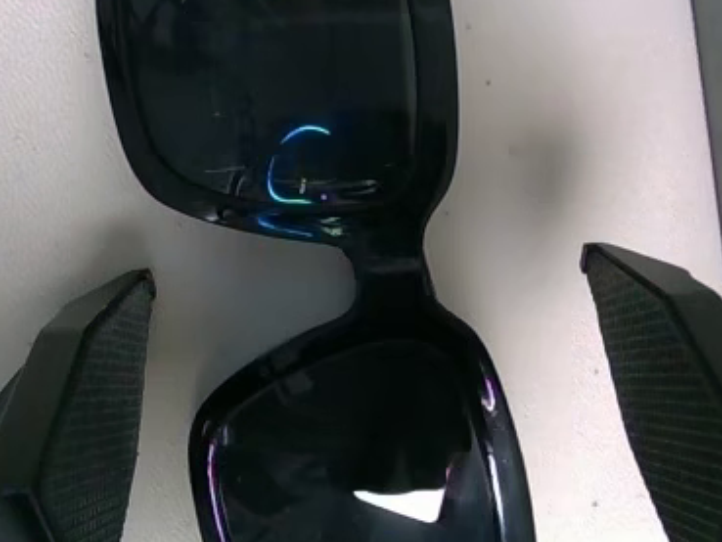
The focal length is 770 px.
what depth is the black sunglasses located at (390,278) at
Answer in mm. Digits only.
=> 141
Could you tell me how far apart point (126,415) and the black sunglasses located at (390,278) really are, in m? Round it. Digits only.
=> 0.05
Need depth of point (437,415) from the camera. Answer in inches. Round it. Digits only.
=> 6
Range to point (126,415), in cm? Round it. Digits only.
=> 11
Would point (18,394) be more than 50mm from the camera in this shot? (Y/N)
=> Y
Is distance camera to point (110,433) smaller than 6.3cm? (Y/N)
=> N
